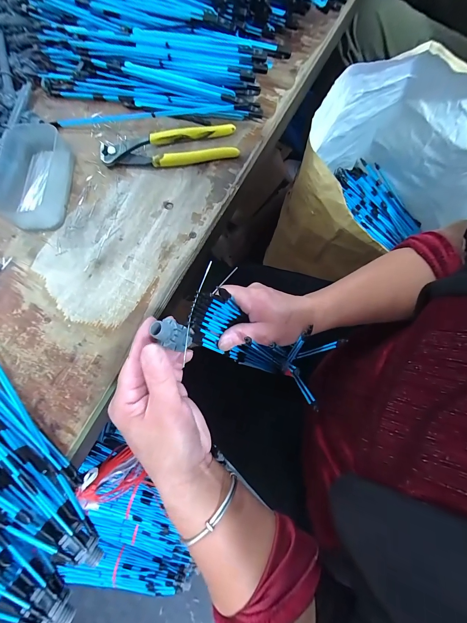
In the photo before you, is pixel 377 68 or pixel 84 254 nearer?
pixel 84 254

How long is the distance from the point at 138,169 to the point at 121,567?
83.3 cm

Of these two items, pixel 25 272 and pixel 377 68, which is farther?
pixel 377 68

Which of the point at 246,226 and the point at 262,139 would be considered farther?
the point at 246,226

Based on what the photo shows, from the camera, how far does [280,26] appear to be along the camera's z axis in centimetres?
38.2

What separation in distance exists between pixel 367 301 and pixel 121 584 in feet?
2.754

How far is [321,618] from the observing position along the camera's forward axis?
0.204m

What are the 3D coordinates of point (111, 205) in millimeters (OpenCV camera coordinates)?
(-149, -129, 333)

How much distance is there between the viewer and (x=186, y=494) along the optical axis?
19.9cm

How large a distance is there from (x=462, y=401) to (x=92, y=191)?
0.407 meters

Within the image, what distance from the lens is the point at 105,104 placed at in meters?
0.373

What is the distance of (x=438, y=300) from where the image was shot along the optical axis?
0.714 feet

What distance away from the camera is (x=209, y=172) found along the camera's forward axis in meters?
0.336

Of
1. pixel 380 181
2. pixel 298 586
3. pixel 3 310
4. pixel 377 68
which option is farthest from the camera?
pixel 380 181

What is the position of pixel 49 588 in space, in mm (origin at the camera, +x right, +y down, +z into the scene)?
(-146, 219, 216)

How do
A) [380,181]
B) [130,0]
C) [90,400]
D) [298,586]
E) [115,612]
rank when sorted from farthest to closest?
[115,612]
[380,181]
[130,0]
[90,400]
[298,586]

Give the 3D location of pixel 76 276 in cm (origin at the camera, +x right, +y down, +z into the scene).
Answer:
(-17.7, -4.0, 30.9)

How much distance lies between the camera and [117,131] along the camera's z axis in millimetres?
361

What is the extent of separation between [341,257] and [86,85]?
0.474 meters

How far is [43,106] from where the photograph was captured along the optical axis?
14.95 inches

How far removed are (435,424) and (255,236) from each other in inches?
33.02

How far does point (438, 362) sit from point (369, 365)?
5.01 inches

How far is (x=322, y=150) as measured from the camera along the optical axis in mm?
588
